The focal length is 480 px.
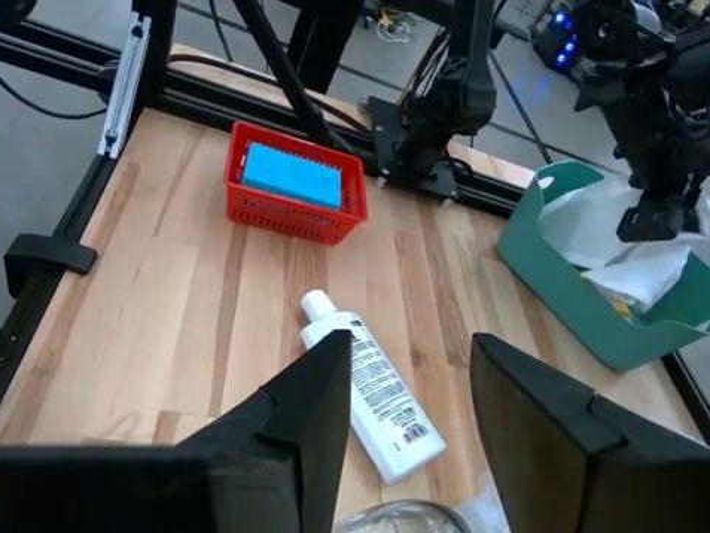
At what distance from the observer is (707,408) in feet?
1.98

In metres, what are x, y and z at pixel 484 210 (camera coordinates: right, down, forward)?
(0.198, -0.085, 0.737)

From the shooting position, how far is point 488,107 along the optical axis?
600 mm

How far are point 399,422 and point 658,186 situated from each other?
1.210ft

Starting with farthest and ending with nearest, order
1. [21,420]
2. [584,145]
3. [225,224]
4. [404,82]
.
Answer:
[584,145] > [404,82] > [225,224] > [21,420]

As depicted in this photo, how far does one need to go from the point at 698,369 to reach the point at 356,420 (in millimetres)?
2538

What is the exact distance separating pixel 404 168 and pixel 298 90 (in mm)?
182

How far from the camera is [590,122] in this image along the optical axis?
418.3cm

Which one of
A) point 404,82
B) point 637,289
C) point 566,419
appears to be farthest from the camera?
point 404,82

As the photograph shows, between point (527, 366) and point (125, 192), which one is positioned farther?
point (125, 192)

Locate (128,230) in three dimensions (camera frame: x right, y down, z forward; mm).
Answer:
(-213, -34, 458)

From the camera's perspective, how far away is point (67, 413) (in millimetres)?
335

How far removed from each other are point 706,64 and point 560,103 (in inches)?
167.75

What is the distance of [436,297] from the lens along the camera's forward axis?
0.57m

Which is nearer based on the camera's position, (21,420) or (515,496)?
(515,496)

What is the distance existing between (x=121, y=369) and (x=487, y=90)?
0.51 meters

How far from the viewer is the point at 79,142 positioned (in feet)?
5.62

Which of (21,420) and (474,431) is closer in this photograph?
(21,420)

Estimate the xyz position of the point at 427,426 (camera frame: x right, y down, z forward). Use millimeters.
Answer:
(61, 134, 401)

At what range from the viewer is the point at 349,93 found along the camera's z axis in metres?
2.65

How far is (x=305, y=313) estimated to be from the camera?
1.505ft

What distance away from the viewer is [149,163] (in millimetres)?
528

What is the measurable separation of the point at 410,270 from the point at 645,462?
53.0 centimetres
